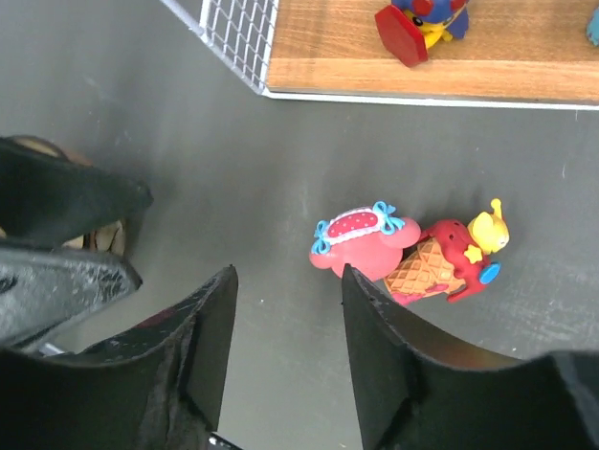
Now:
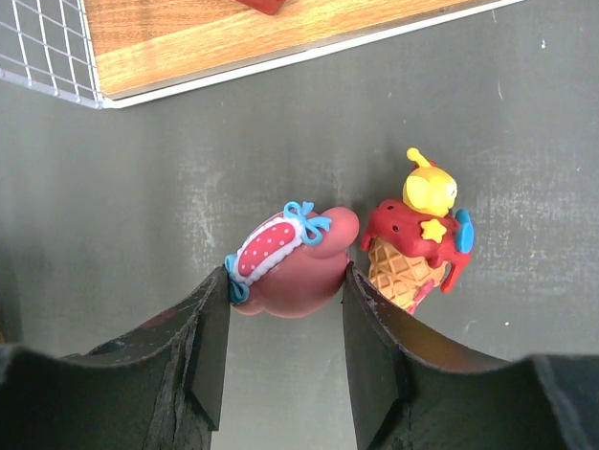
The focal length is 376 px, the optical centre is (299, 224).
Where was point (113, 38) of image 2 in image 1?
[288, 49]
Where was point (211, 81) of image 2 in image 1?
[347, 100]
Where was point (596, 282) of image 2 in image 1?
[597, 340]
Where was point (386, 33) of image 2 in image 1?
[488, 104]
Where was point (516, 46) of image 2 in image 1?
[586, 142]
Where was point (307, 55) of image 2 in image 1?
[425, 102]
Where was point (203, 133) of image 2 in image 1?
[327, 134]
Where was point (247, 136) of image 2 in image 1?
[359, 146]
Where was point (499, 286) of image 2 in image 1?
[516, 318]
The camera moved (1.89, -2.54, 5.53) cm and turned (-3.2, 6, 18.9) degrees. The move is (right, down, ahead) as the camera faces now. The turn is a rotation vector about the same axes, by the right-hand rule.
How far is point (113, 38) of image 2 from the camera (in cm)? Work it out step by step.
In image 1: (288, 49)
Lens distortion: small
With the camera's turn undone = (288, 49) rotated by (3.2, -6, -18.9) degrees = (186, 40)
Parallax in x = 186 - 113 = 73 px
Pixels from centre = 186 - 299 = -113 px
Depth = (focal length * move right - pixels from centre * move ahead) / parallax = (376 * 1.89 - (-113) * 5.53) / 73 = (710.64 - (-624.89)) / 73 = 1335.53 / 73 = 18.3 cm
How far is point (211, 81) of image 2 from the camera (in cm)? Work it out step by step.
In image 1: (347, 100)
Lens distortion: small
With the camera's turn undone = (347, 100) rotated by (3.2, -6, -18.9) degrees = (262, 74)
Parallax in x = 262 - 211 = 51 px
Pixels from centre = 262 - 299 = -37 px
Depth = (focal length * move right - pixels from centre * move ahead) / parallax = (376 * 1.89 - (-37) * 5.53) / 51 = (710.64 - (-204.61)) / 51 = 915.25 / 51 = 17.9 cm
